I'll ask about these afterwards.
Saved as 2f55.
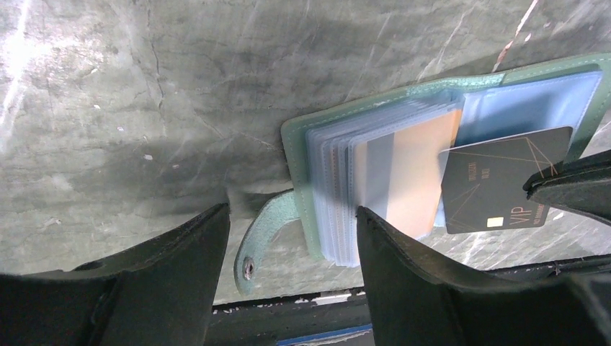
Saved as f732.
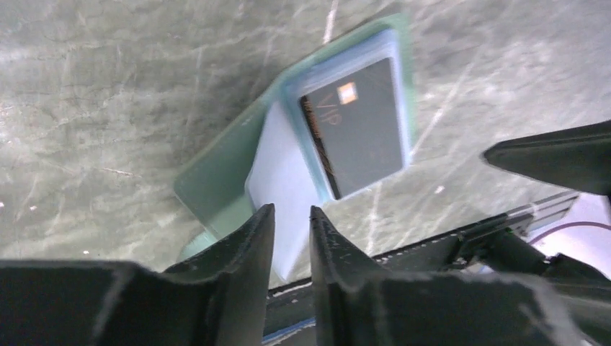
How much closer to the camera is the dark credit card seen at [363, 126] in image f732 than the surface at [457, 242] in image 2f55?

6.4 centimeters.

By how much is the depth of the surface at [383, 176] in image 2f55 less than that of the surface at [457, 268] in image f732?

30.4 centimeters.

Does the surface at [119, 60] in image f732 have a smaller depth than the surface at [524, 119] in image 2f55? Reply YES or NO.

YES.

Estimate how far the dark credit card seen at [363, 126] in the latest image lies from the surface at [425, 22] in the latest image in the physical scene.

7.9 centimeters.

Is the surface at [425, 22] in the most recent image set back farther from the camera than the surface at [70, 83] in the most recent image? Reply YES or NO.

YES.

